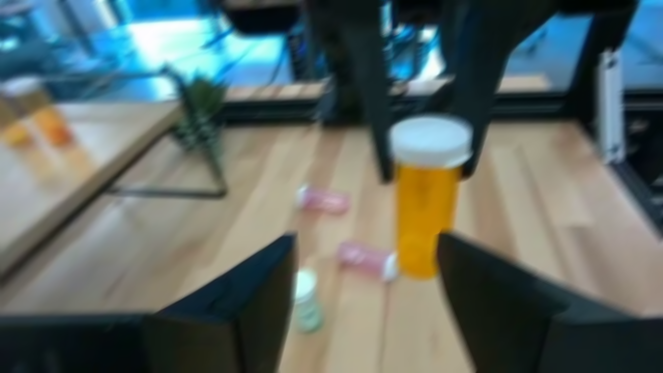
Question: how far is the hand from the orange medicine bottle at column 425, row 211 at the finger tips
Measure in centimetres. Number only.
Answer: 2.8

